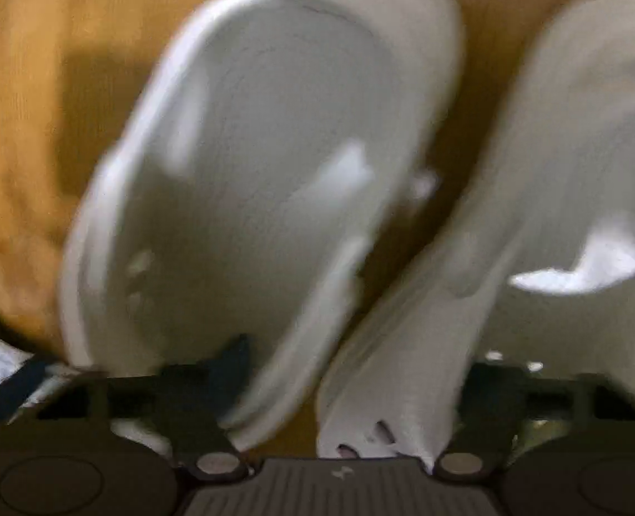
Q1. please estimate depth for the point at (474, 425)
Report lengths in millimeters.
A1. 67 millimeters from the camera.

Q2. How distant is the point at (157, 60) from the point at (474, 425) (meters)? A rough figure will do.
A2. They're about 0.23 meters apart.

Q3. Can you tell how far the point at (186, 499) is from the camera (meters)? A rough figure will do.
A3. I'd estimate 0.05 meters.

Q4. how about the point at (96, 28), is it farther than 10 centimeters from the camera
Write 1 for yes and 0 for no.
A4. 1

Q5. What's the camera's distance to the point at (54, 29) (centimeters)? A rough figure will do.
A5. 20 centimeters, roughly.

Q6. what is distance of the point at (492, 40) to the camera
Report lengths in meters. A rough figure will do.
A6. Approximately 0.15 meters.

